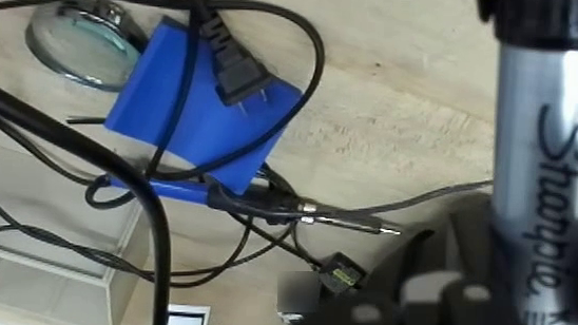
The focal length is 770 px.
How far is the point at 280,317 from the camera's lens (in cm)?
62.6

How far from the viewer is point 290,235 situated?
21.55 inches

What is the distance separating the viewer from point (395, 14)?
34.0cm

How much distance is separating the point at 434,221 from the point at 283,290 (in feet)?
0.564

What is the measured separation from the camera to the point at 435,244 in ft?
1.439

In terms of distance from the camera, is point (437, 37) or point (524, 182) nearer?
point (524, 182)

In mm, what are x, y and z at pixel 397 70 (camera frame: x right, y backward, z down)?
(52, -370, -45)

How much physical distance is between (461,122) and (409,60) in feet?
0.161

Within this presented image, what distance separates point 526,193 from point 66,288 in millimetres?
476

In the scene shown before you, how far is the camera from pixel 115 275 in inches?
20.48

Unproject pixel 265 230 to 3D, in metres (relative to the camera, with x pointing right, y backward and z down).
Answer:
(-0.016, -0.550, 0.048)

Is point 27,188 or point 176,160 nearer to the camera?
point 176,160

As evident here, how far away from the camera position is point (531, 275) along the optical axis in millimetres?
149

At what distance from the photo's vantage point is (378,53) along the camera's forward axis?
0.364m

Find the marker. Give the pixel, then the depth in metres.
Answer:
(555, 126), 0.138 metres

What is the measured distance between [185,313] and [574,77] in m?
0.450

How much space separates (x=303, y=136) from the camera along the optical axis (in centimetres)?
43.9

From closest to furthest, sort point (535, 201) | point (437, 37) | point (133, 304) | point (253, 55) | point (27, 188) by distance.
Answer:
point (535, 201) → point (437, 37) → point (253, 55) → point (27, 188) → point (133, 304)
